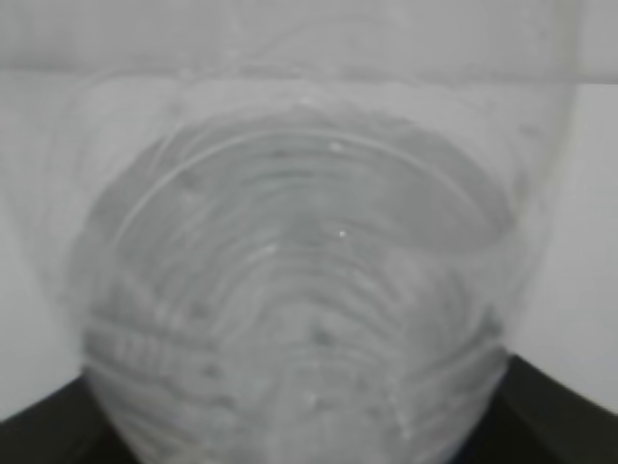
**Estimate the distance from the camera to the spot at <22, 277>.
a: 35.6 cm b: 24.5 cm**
b

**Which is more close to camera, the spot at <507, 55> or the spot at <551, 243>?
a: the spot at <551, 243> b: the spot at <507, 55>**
a

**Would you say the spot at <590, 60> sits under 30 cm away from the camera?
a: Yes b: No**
b

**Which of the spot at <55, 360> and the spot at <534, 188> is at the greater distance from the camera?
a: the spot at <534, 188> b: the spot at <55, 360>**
a

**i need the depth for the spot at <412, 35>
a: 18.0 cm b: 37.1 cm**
b

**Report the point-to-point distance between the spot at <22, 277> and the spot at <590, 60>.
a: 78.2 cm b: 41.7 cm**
b

